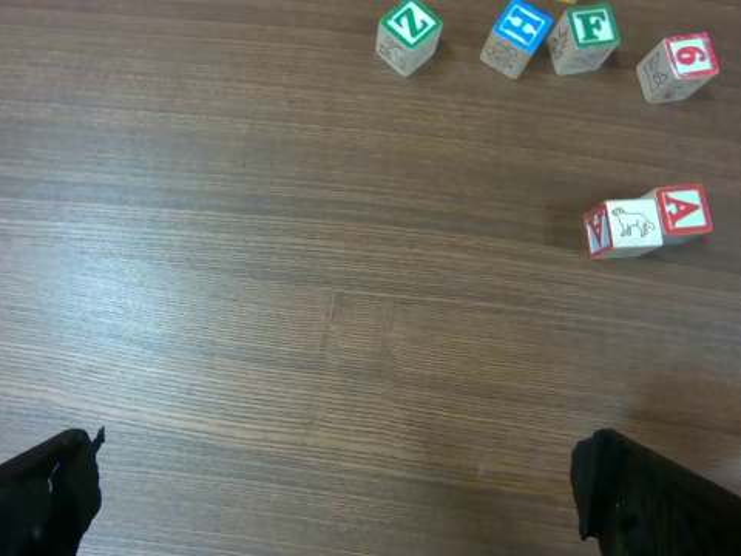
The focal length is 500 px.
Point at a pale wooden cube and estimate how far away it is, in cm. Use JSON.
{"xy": [624, 233], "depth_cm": 28.9}
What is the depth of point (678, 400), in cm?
30.0
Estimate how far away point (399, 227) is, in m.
0.321
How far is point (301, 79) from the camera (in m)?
0.342
